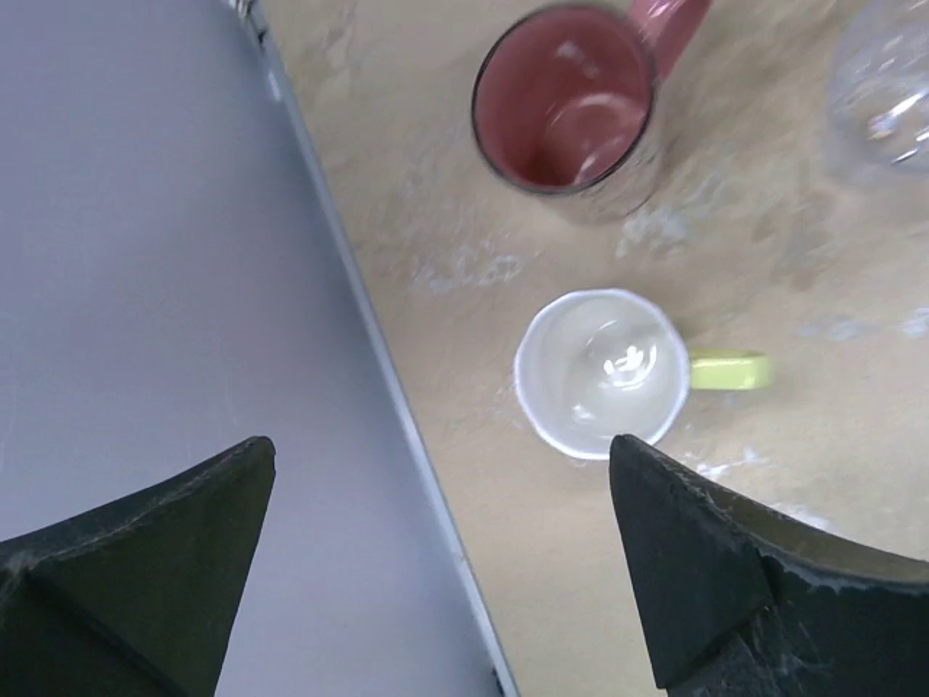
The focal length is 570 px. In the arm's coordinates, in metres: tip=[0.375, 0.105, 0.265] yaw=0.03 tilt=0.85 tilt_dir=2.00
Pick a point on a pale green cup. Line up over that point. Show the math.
Pale green cup: pixel (603, 373)
Spot straight below the gripper: (607, 367)
Gap right in the image ≈ -0.003 m
Gap up in the image ≈ -0.005 m
Image right, in the arm's axes = (cos(yaw), sin(yaw)) = (cos(0.03), sin(0.03)) = (1.000, 0.030)
Image up, in the arm's axes = (-sin(yaw), cos(yaw)) = (-0.030, 1.000)
Move = gap right · image right + gap up · image up = -0.003 · (1.000, 0.030) + (-0.005) · (-0.030, 1.000) = (-0.003, -0.005) m
New position = tip + move = (0.375, 0.105) + (-0.003, -0.005) = (0.372, 0.100) m
Length of the move = √((-0.003)² + (-0.005)²) = 0.006 m
Lined up to begin with (within 0.02 m)? 0.006 < 0.02, so yes
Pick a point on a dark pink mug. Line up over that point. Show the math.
Dark pink mug: pixel (563, 99)
Spot straight below the gripper: (607, 367)
Gap right in the image ≈ -0.024 m
Gap up in the image ≈ 0.169 m
Image right, in the arm's axes = (cos(yaw), sin(yaw)) = (cos(0.03), sin(0.03)) = (1.000, 0.030)
Image up, in the arm's axes = (-sin(yaw), cos(yaw)) = (-0.030, 1.000)
Move = gap right · image right + gap up · image up = -0.024 · (1.000, 0.030) + 0.169 · (-0.030, 1.000) = (-0.029, 0.168) m
New position = tip + move = (0.375, 0.105) + (-0.029, 0.168) = (0.346, 0.273) m
Length of the move = √((-0.029)² + 0.168²) = 0.170 m
Lined up to begin with (within 0.02 m)? 0.170 ≥ 0.02, so no
